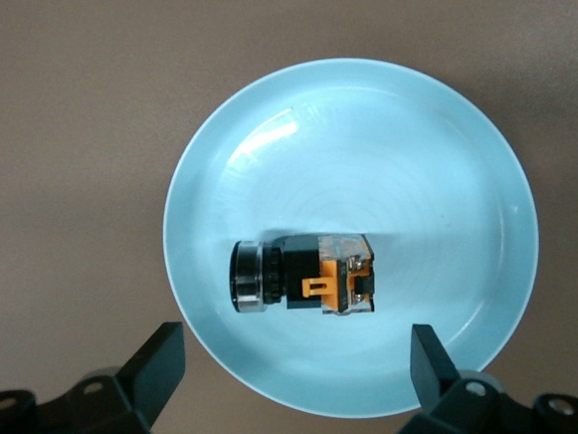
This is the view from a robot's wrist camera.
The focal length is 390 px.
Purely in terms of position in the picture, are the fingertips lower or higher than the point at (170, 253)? The fingertips are lower in the picture.
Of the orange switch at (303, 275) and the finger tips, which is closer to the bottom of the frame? The finger tips are nearer the bottom of the frame than the orange switch at (303, 275).
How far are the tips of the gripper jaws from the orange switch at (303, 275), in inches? 1.2 in in a straight line.
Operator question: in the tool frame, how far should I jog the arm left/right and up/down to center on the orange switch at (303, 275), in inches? Move the gripper 0.1 in right and 1.0 in up.
